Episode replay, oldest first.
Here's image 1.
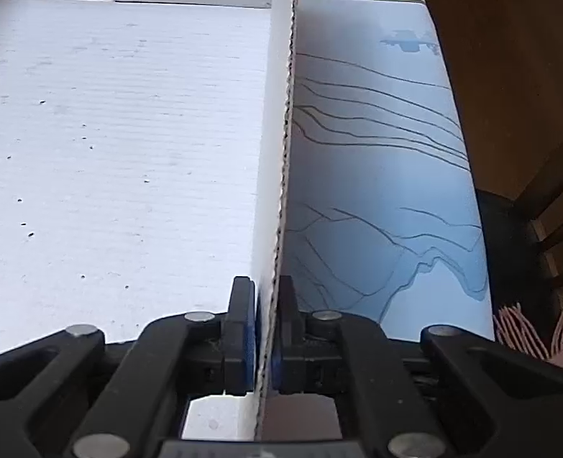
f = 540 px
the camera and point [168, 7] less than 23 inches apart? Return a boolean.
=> true
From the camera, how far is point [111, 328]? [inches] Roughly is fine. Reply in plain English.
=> Around 9 inches.
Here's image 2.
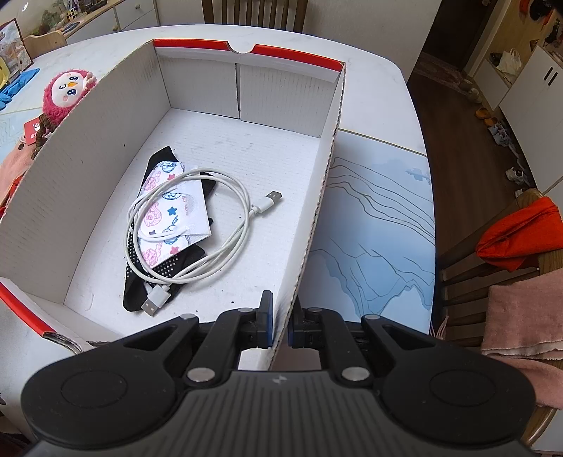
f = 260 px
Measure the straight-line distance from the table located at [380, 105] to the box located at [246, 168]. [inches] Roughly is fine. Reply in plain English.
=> Around 9 inches, point to point.
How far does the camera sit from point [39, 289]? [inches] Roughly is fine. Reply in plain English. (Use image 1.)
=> Maybe 9 inches.
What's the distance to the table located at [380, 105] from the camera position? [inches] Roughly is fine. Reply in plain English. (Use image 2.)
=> About 13 inches from the camera.
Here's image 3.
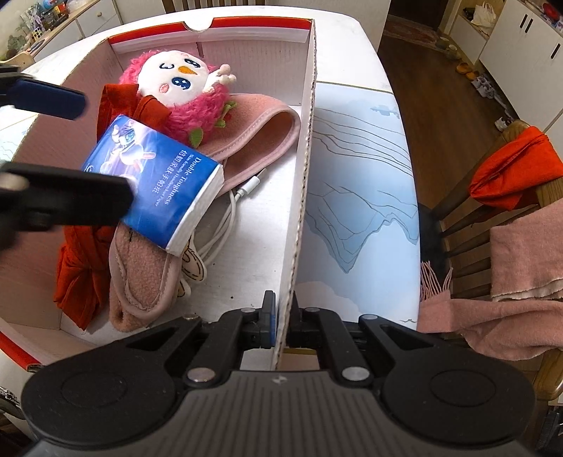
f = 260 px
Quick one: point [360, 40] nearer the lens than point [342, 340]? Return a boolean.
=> false
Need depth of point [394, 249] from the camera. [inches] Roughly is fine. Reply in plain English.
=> Estimated at 8 inches.
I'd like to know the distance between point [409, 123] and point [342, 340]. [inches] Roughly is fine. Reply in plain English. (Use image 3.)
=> Somewhere around 59 inches.
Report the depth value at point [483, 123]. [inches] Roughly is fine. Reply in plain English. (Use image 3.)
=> Looks like 51 inches.
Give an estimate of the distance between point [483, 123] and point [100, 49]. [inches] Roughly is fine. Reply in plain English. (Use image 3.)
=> Approximately 80 inches.
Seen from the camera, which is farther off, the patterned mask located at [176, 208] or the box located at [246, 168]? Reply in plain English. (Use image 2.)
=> The box, by depth.
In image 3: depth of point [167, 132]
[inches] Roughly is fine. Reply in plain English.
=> It's roughly 6 inches from the lens.
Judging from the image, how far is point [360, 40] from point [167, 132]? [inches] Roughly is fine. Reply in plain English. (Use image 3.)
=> Straight line: 14 inches.
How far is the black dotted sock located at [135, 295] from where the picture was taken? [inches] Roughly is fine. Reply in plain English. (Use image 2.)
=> 8 inches, roughly.
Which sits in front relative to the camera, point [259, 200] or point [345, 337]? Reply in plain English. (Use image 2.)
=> Going with point [345, 337].
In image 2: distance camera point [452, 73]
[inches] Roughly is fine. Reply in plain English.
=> 75 inches or so.
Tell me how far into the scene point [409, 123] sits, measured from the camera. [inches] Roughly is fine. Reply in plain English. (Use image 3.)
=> Close to 48 inches.
